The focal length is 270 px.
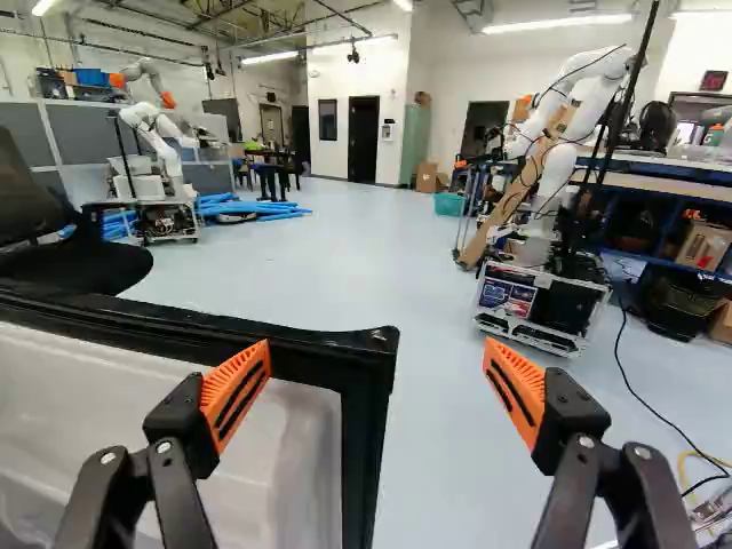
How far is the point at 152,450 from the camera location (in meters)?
0.100

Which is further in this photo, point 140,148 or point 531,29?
point 531,29

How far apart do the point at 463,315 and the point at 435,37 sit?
25.830 ft

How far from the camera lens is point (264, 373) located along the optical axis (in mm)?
175

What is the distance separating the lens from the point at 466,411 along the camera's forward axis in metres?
1.122

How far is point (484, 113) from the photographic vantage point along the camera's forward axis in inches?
265.15

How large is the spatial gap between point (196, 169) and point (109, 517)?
428.7 cm

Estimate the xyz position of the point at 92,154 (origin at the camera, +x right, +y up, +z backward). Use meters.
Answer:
(-2.928, 1.340, -2.687)

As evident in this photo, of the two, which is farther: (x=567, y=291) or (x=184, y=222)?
(x=184, y=222)

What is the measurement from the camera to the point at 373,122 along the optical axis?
23.644 feet

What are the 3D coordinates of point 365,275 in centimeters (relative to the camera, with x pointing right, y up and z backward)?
(-10.7, 9.0, -228.4)

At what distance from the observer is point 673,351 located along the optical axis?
1577mm

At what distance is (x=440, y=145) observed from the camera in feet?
24.188

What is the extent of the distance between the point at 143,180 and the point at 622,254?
3.869m

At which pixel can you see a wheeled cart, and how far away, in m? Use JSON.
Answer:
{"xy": [538, 307], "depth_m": 1.422}

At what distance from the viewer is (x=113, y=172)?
90.50 inches

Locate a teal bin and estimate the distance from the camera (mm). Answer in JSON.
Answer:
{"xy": [448, 204], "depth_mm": 4527}

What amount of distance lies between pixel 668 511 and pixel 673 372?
2.035 m

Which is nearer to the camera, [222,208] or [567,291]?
[567,291]
